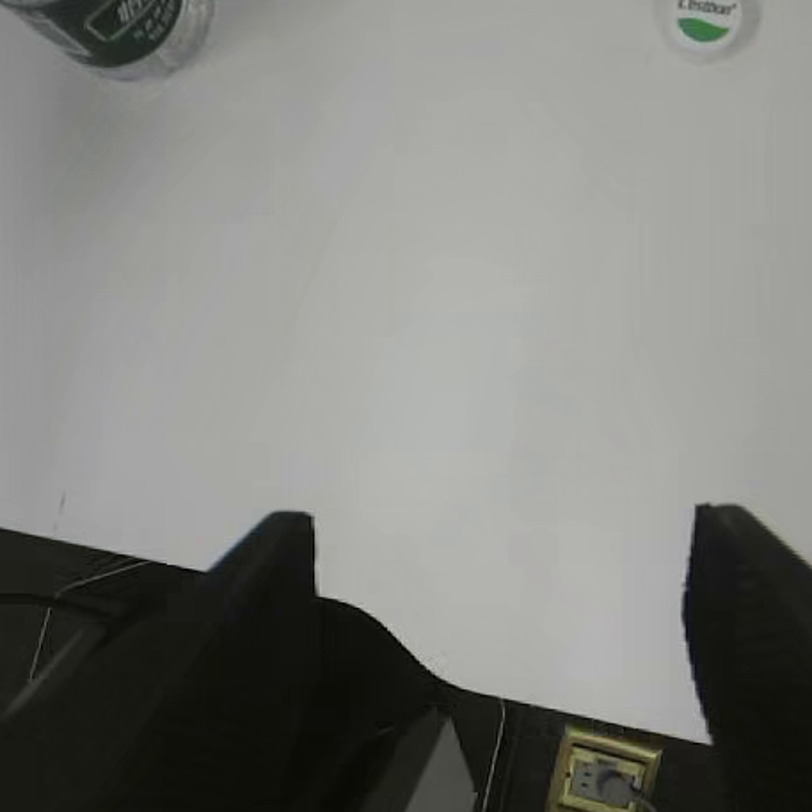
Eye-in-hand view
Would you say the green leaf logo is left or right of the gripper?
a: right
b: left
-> a: right
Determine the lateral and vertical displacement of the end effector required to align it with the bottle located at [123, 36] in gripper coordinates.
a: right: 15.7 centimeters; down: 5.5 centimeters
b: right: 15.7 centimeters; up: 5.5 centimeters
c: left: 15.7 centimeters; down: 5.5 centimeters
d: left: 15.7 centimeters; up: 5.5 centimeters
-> d: left: 15.7 centimeters; up: 5.5 centimeters
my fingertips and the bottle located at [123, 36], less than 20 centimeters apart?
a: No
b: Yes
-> a: No
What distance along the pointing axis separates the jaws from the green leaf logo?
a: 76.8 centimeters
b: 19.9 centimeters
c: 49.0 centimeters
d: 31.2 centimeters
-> d: 31.2 centimeters
